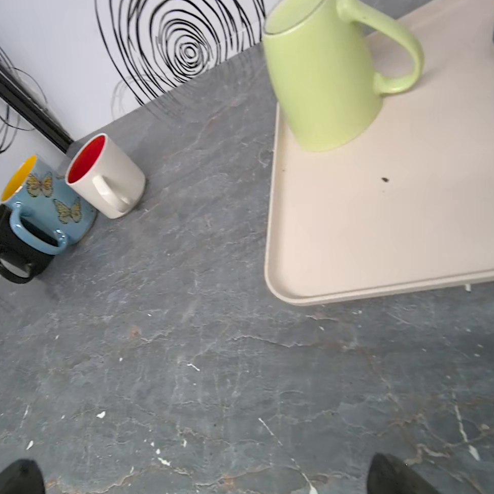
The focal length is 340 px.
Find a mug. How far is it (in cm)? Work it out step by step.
Position in the image: (328, 85)
Opposite edges: (277, 5), (377, 113)
Apparent size = √((377 - 277)² + (113 - 5)²) = 147 px
True size ≈ 11.9 cm
Depth = focal length · true size / apparent size = 340 · 11.9 / 147 = 27.5 cm
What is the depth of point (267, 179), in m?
0.356
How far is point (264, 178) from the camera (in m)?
0.360
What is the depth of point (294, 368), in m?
0.246
